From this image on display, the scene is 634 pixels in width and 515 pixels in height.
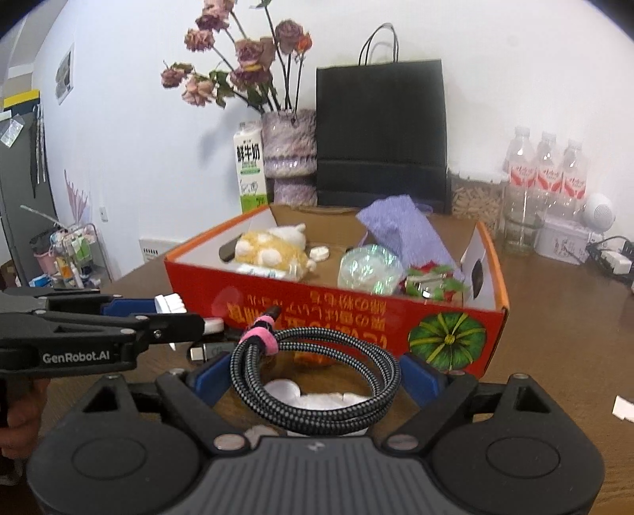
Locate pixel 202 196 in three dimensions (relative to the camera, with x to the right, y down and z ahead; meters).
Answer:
(-0.381, -0.298, 0.896)

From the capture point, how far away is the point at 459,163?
532 millimetres

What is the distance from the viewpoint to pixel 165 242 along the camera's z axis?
3.600 ft

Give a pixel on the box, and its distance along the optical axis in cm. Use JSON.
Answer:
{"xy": [357, 317], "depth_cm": 22.1}

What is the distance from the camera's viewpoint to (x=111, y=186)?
3.748 ft

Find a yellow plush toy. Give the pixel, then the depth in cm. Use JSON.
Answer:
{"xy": [274, 248], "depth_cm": 34.2}

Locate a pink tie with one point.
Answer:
(260, 333)

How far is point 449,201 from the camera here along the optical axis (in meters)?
0.489

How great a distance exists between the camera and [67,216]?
1.551 m

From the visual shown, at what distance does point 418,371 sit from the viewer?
0.112 meters

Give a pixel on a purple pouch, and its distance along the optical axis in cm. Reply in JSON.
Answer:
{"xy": [400, 230], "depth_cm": 33.4}

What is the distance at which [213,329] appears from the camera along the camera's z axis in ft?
0.877

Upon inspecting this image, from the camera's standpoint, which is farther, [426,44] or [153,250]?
[153,250]

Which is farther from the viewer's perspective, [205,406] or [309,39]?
[309,39]

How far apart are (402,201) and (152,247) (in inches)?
45.27

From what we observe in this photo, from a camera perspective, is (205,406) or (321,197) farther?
(321,197)

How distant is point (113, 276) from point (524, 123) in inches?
81.03

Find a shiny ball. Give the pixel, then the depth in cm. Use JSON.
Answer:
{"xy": [369, 267], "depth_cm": 27.8}

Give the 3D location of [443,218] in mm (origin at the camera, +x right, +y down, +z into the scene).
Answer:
(172, -92, 369)

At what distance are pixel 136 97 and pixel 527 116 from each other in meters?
1.283

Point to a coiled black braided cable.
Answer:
(317, 380)

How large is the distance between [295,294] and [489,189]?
1.377ft

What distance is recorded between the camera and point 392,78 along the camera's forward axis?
42.2cm
